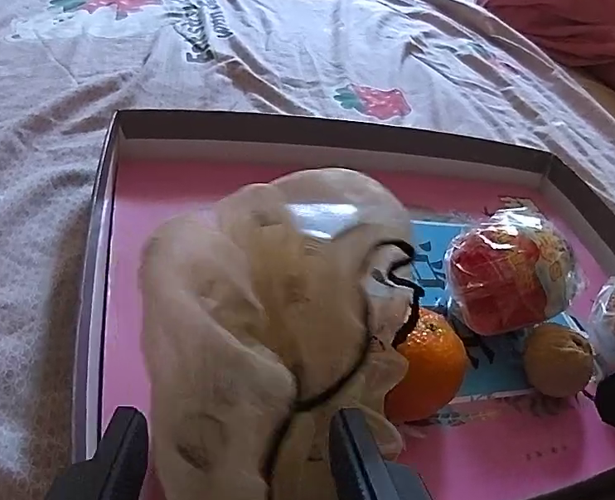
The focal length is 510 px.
| the spot at 435,188 depth value | 31.4 cm |
| the spot at 176,16 camera depth | 45.3 cm |
| estimated depth of the spot at 207,138 | 27.8 cm |
| the spot at 93,300 or the spot at 535,298 farther away | the spot at 535,298 |
